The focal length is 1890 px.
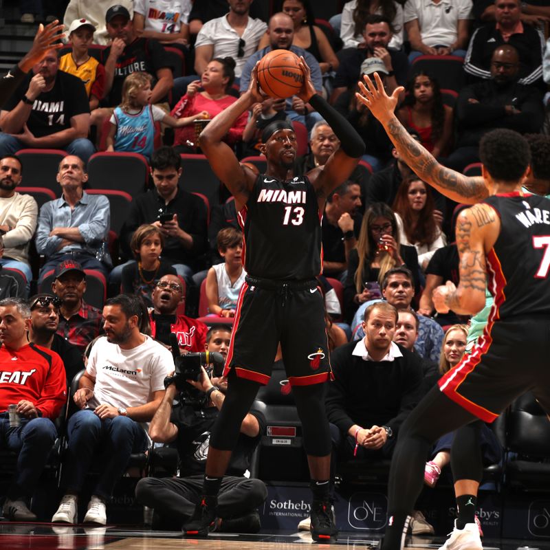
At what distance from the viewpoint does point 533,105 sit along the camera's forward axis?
19.5 m

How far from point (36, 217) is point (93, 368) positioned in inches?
149

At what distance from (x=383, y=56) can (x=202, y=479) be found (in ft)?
30.4

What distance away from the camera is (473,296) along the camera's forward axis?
761cm

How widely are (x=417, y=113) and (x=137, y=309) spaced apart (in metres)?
6.46

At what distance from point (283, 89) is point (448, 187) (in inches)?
64.9

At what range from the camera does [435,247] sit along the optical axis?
17.5 meters

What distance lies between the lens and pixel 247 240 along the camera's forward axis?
10.5 metres

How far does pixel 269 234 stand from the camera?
10.3 m

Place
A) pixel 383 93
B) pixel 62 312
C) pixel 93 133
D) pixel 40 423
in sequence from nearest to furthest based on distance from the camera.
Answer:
1. pixel 383 93
2. pixel 40 423
3. pixel 62 312
4. pixel 93 133

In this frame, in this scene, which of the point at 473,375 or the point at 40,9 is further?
the point at 40,9

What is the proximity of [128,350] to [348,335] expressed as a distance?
2653 millimetres

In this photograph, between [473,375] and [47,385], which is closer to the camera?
[473,375]

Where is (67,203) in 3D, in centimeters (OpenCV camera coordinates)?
(-192, -66, 1755)

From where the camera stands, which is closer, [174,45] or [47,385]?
[47,385]

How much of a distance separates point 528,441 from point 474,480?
4.57 meters

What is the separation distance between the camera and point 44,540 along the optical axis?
32.2 feet

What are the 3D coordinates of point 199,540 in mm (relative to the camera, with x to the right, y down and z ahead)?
(-392, 1373, 9766)

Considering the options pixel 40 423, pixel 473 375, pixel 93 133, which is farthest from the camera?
pixel 93 133

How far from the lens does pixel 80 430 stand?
12.9 metres

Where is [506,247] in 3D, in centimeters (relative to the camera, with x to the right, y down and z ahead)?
(97, -11, 790)

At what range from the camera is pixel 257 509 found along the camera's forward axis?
1337 cm

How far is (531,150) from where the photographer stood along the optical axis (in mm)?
9453
